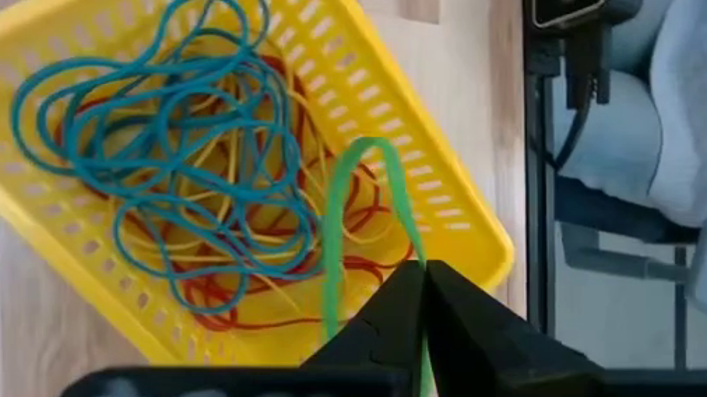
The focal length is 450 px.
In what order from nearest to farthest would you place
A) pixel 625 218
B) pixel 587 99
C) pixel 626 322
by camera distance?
pixel 587 99
pixel 625 218
pixel 626 322

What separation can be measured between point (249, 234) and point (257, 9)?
82 millimetres

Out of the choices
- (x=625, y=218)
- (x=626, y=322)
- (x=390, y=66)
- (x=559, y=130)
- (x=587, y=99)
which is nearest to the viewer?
(x=390, y=66)

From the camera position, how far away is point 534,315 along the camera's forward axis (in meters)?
0.245

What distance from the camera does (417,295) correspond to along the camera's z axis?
0.277 feet

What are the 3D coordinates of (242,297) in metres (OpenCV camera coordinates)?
(-0.043, 0.039, 0.180)

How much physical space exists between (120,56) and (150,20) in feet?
0.052

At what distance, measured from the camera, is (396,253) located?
202 mm

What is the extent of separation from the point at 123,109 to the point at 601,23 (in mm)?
209

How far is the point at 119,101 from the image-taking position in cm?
15.2

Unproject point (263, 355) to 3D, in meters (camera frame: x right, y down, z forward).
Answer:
(-0.035, 0.062, 0.181)

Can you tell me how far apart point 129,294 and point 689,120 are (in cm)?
67.3

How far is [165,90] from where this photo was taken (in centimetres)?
15.4

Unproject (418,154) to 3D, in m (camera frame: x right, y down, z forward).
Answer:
(0.024, -0.016, 0.166)

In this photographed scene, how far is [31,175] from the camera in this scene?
0.431 feet

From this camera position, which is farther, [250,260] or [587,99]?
[587,99]

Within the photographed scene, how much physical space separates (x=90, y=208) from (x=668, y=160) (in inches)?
25.89

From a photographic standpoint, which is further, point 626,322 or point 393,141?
point 626,322

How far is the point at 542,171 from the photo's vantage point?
24.8 centimetres

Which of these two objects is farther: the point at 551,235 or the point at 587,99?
the point at 551,235

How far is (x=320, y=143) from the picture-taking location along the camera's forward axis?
194 millimetres

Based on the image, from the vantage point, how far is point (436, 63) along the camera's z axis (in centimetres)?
22.2

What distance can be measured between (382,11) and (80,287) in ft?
0.544
